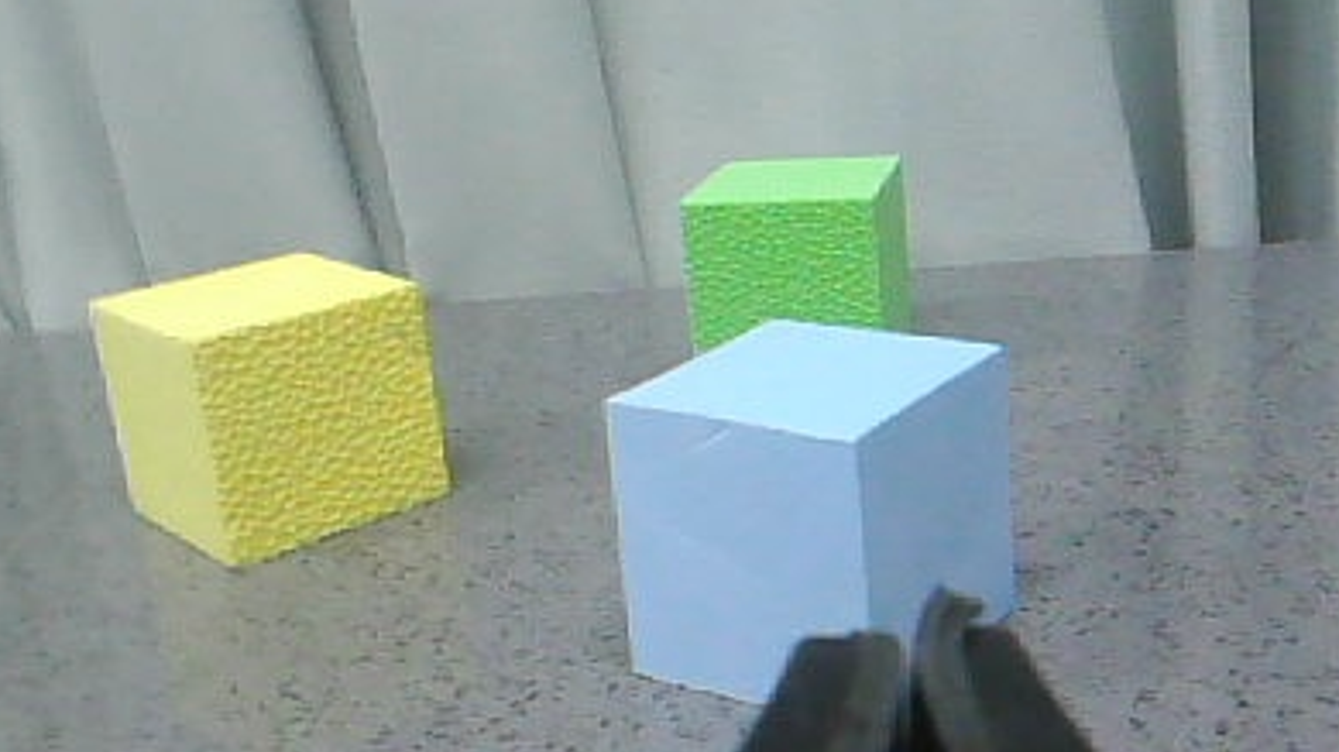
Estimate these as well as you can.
Q1. 5 inches wide hole, the yellow textured cube @ 276,410 pass or not
A) Yes B) No
A1. A)

